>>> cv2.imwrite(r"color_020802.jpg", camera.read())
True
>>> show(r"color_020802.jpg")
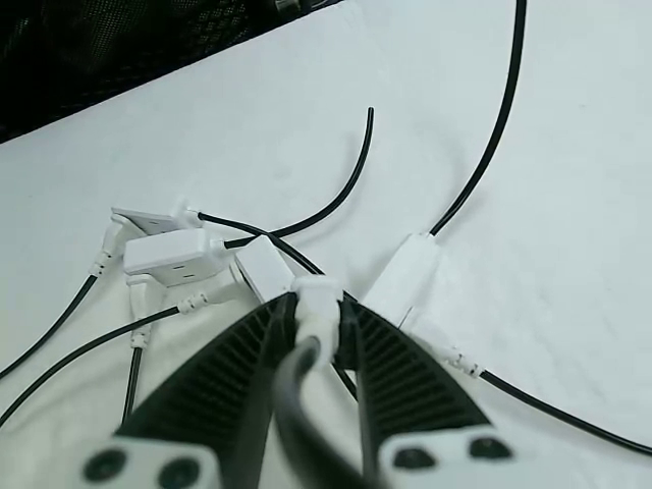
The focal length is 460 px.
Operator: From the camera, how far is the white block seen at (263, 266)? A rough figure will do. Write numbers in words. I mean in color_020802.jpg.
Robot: Two hundred twenty-two millimetres.
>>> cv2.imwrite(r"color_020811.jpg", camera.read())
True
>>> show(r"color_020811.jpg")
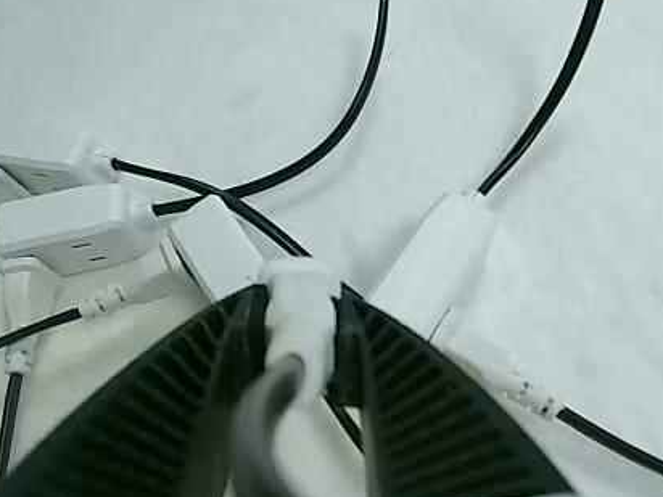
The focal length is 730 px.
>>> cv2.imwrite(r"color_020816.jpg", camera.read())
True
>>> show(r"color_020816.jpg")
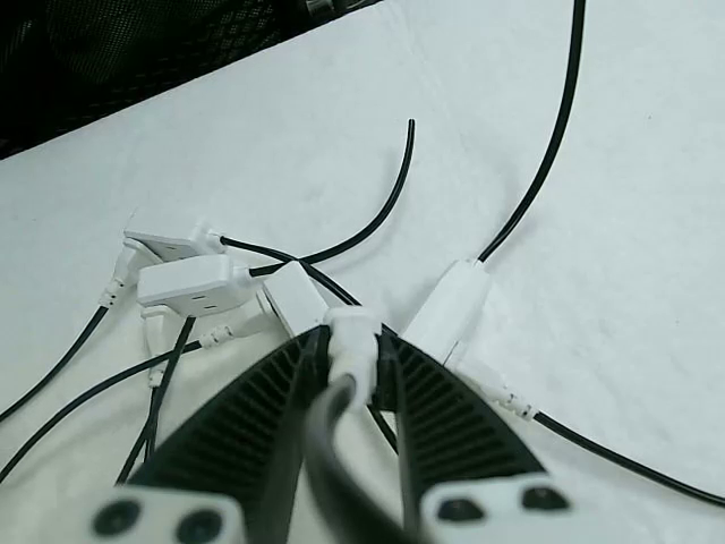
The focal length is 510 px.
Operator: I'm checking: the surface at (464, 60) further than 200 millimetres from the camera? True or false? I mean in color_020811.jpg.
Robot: True.
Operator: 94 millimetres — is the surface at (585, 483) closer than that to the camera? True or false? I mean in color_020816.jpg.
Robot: False.
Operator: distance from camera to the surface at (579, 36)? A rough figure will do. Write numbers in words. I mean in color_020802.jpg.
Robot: Two hundred eighty-one millimetres.
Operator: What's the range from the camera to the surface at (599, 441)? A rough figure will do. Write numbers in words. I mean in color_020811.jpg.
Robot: One hundred ninety-eight millimetres.
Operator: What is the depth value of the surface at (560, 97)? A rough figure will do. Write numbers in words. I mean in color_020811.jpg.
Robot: Two hundred forty-nine millimetres.
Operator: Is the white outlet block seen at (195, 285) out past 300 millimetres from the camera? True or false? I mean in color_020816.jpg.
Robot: False.
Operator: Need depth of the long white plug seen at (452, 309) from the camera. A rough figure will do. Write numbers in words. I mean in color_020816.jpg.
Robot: Two hundred twelve millimetres.
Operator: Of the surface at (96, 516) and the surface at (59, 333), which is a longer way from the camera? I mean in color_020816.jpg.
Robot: The surface at (59, 333).
